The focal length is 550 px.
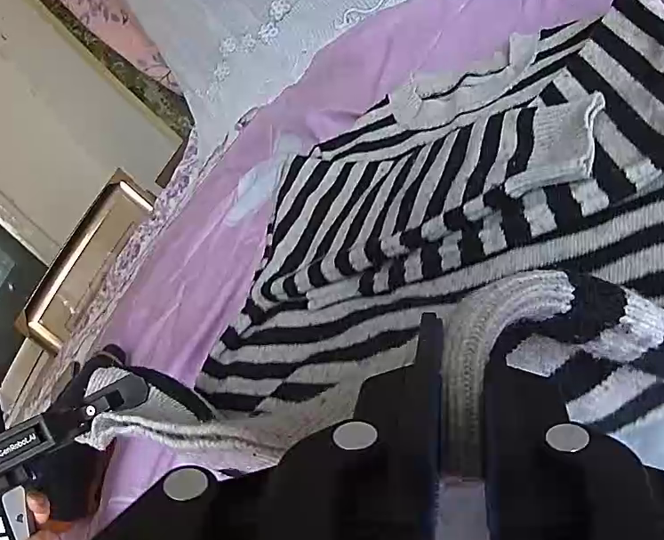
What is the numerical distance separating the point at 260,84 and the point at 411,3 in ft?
1.468

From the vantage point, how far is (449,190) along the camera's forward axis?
33.4 cm

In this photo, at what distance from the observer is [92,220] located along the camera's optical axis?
1.704 m

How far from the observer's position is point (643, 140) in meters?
0.234

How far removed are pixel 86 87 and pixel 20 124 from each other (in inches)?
10.59

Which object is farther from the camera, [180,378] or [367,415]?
[180,378]

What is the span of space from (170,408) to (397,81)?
1.353ft

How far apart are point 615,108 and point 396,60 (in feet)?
1.190

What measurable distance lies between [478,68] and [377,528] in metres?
0.438

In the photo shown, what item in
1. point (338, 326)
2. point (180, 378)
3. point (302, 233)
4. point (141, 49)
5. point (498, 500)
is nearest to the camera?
point (498, 500)

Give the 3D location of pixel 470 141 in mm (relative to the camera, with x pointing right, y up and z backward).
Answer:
(92, 86, -352)

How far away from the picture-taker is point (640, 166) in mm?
219

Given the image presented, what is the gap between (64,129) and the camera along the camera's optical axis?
1.650m

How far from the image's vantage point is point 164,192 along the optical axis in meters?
1.181

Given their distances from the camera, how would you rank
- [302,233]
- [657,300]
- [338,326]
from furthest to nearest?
1. [302,233]
2. [338,326]
3. [657,300]

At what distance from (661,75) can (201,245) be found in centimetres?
61.9

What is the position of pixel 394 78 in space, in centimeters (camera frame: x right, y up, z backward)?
(6.4, 20.6, -56.6)

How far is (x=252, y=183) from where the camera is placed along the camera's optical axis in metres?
0.698

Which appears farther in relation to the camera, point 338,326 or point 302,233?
point 302,233

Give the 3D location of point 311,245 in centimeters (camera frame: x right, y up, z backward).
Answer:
(-1.6, 1.8, -43.1)

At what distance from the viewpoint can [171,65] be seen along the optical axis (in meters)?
1.130

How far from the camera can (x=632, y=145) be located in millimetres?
238

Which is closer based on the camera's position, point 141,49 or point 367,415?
point 367,415
